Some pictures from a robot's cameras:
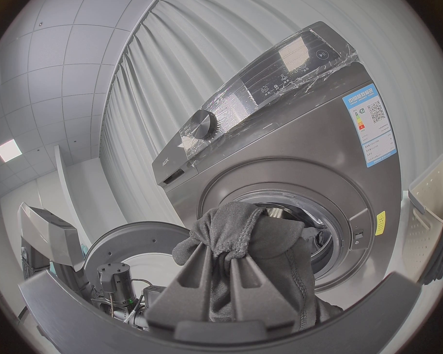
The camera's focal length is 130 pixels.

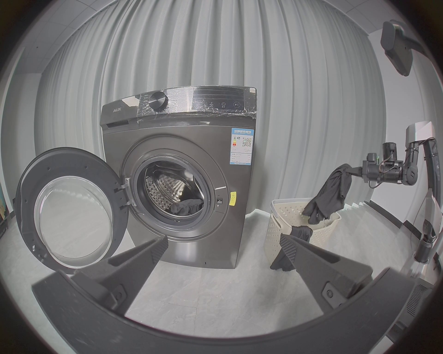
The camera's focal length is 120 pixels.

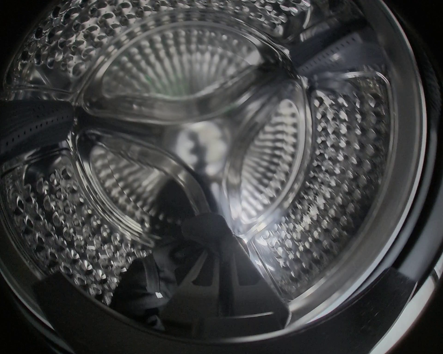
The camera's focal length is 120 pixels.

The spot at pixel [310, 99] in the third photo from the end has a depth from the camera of 141 mm.
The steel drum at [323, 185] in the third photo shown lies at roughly 191 mm from the camera.
